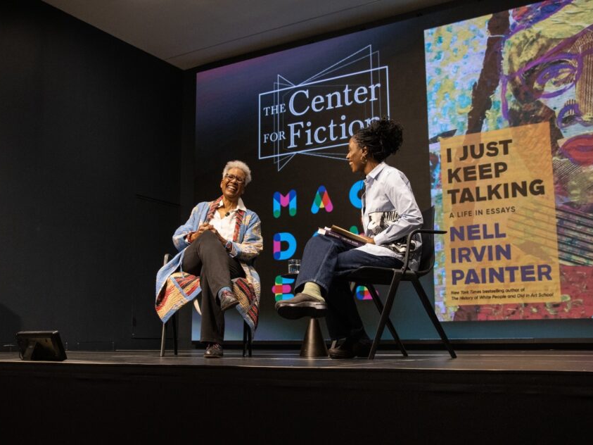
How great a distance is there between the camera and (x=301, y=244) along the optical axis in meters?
5.88

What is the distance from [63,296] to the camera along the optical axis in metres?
5.64

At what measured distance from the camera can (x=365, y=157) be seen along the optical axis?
299cm

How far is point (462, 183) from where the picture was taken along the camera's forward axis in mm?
5150

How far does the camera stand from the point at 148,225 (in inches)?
261

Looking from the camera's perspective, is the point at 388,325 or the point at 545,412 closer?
the point at 545,412

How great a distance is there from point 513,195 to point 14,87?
427cm

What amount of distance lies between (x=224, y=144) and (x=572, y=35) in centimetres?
338

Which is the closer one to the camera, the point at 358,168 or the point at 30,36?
the point at 358,168

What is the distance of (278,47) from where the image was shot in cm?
653

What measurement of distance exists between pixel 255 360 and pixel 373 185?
98 centimetres

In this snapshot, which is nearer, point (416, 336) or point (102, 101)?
point (416, 336)

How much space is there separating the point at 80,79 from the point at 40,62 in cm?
46

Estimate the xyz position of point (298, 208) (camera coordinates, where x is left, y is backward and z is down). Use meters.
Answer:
(-0.02, -6.00, -0.14)

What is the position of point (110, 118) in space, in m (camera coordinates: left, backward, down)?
(1.88, -6.34, -1.05)

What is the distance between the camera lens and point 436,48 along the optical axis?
548 cm

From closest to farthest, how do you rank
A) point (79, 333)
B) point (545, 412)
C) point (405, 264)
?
point (545, 412)
point (405, 264)
point (79, 333)

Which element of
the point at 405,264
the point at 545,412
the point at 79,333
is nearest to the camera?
the point at 545,412

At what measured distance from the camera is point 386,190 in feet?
9.33

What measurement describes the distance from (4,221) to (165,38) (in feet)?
8.30

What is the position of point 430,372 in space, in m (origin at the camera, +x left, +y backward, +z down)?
(-0.31, -1.47, 0.35)

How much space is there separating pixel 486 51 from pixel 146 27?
10.8 feet

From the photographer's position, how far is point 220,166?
652 centimetres
